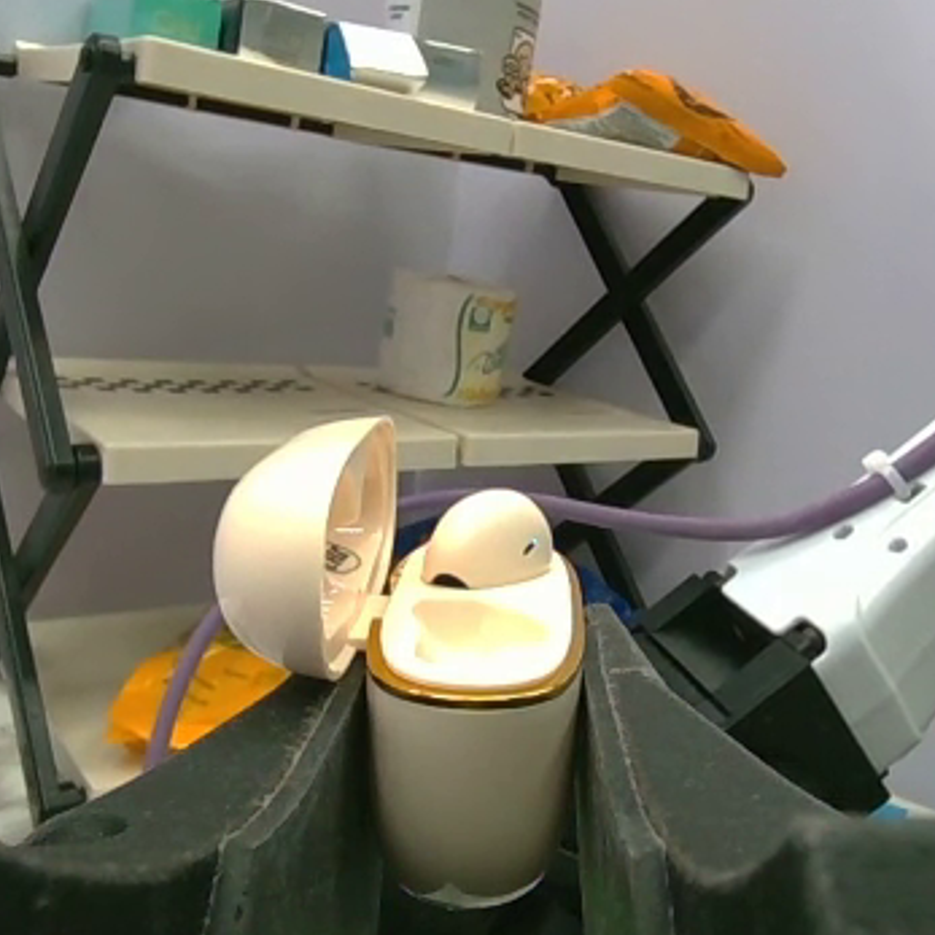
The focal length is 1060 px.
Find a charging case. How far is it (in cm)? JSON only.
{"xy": [472, 666], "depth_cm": 10.4}
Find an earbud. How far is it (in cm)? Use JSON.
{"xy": [489, 540], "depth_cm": 12.6}
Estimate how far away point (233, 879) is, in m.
0.068
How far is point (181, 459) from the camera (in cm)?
57.6
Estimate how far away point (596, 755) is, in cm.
9.4
